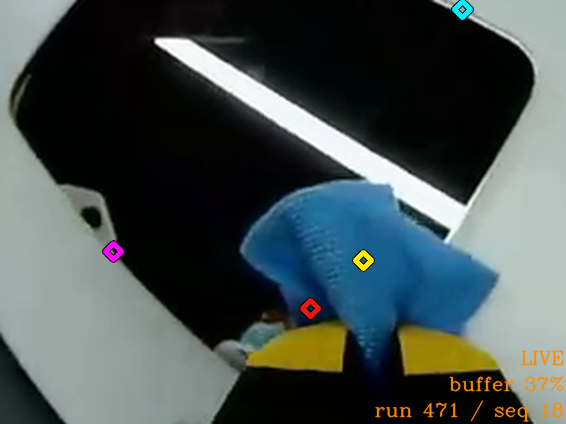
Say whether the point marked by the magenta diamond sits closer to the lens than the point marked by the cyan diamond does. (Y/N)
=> N.
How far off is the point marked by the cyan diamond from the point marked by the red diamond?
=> 12.4 cm.
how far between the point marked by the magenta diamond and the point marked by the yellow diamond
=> 10.7 cm.
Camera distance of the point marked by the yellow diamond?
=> 11.0 cm.
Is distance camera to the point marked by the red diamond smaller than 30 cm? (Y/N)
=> Y.
